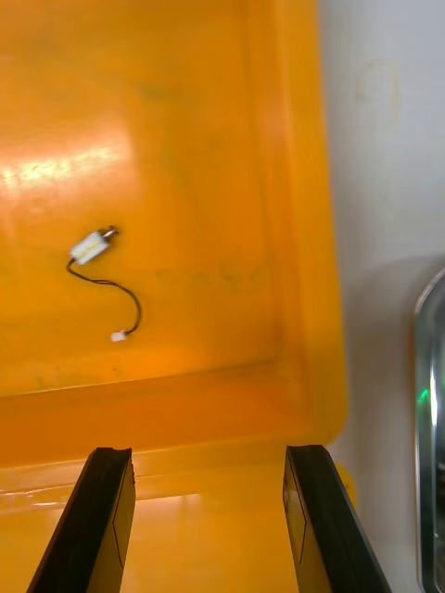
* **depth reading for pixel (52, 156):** 20.4 centimetres.
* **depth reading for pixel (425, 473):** 25.3 centimetres.
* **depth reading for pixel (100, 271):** 22.1 centimetres.
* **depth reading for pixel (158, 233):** 21.5 centimetres.
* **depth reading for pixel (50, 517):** 27.0 centimetres.
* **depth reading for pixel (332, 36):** 18.9 centimetres.
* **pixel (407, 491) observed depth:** 26.3 centimetres.
